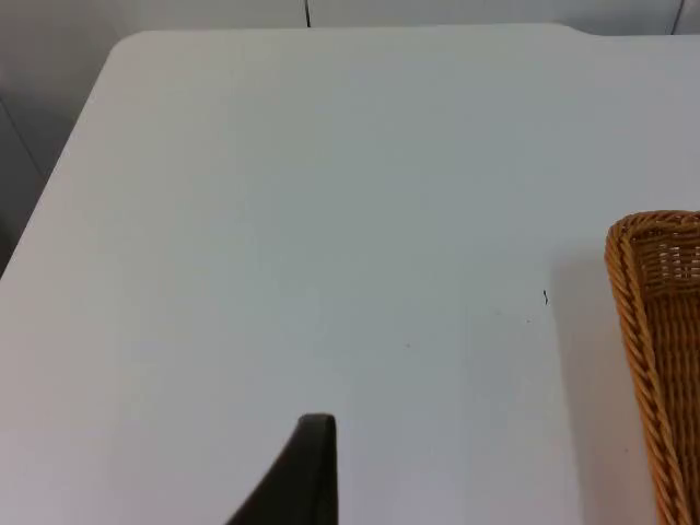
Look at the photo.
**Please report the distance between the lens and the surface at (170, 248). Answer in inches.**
around 21.2 in

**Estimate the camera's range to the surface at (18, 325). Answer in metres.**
around 0.494 m

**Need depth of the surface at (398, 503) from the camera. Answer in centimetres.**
around 39.8 cm

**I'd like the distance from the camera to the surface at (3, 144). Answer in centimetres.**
around 87.4 cm

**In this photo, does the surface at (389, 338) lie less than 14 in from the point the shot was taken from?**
no

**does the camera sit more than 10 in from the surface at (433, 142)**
yes

